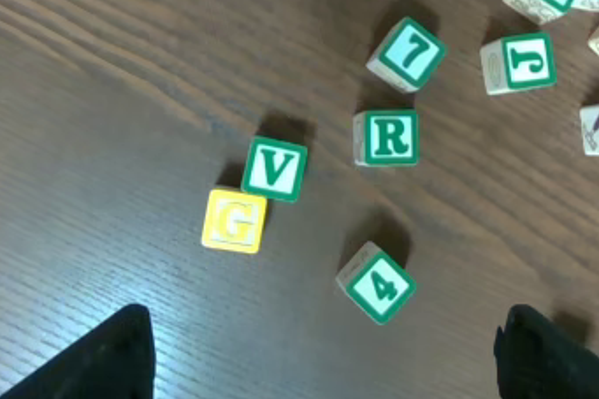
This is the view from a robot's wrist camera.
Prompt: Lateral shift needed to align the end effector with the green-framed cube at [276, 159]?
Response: 0.9 in left.

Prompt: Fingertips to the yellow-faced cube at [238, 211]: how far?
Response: 8.2 in.

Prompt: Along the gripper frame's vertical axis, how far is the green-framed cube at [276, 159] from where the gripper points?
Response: 2.9 in down.

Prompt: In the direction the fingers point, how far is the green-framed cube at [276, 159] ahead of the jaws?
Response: 7.7 in.

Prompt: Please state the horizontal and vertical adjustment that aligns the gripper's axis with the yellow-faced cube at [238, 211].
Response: 1.7 in left, 3.8 in down.

